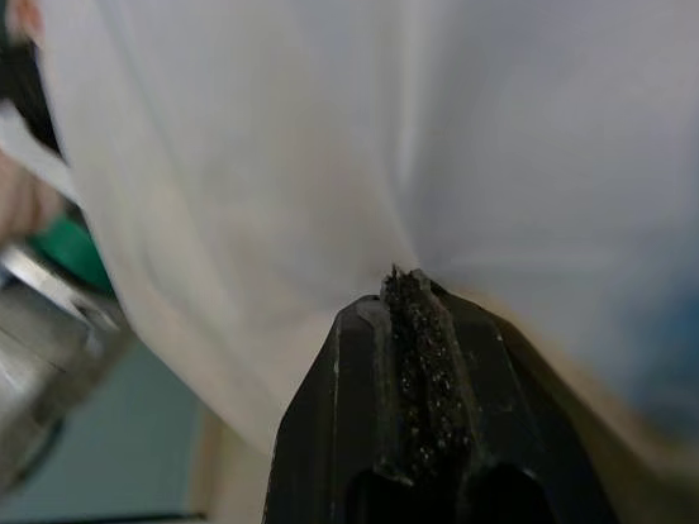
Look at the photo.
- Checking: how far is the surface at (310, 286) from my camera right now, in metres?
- 0.109 metres
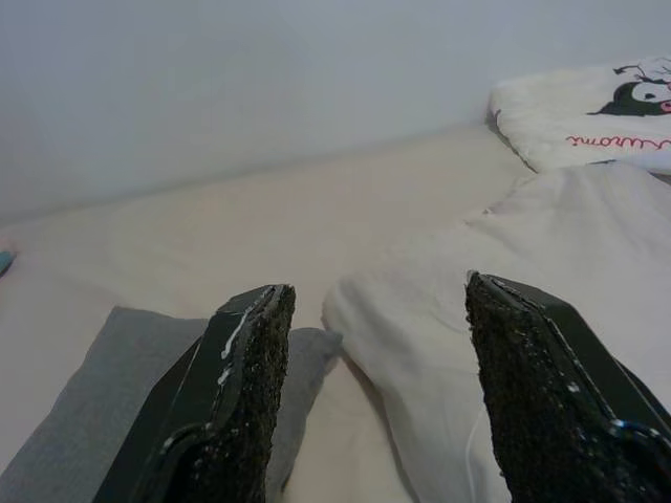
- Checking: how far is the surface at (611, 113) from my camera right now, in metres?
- 0.774 metres
